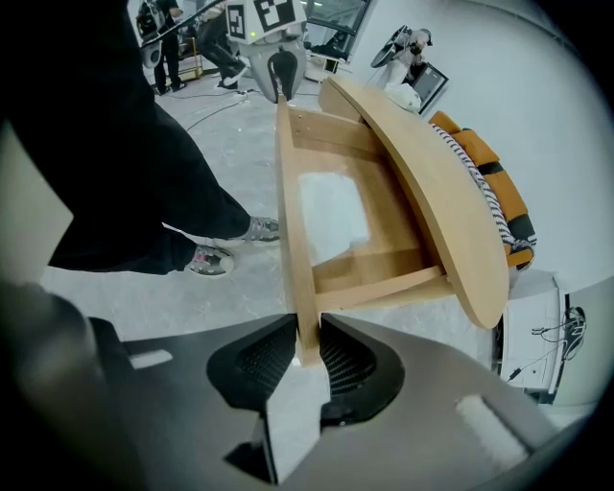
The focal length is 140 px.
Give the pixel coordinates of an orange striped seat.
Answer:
(489, 182)

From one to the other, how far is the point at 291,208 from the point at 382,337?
0.117 metres

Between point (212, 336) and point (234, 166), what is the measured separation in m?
0.803

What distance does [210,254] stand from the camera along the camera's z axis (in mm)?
431

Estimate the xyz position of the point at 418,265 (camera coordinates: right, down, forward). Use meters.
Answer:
(0.198, 0.041, 0.223)

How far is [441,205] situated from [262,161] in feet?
2.545

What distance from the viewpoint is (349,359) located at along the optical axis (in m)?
0.069

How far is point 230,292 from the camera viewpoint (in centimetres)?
46.1

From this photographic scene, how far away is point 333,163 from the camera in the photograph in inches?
9.37

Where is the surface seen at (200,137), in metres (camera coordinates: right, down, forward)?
(-0.709, -0.685, 0.688)

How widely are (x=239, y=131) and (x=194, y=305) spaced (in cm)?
100.2

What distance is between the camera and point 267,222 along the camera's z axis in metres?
0.511

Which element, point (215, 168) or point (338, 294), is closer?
point (338, 294)

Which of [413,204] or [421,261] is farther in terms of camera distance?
[413,204]

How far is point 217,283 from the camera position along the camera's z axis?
0.461 m

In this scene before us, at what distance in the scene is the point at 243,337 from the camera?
0.211 feet

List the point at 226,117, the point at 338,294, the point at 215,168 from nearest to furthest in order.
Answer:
1. the point at 338,294
2. the point at 215,168
3. the point at 226,117

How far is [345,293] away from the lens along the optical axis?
12.7 centimetres
